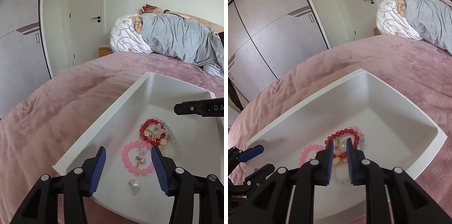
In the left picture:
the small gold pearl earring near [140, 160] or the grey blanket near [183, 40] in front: the small gold pearl earring
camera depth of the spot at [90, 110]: 0.302 m
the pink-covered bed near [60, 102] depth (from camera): 0.328 m
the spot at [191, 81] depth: 0.470 m
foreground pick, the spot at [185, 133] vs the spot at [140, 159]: the spot at [140, 159]
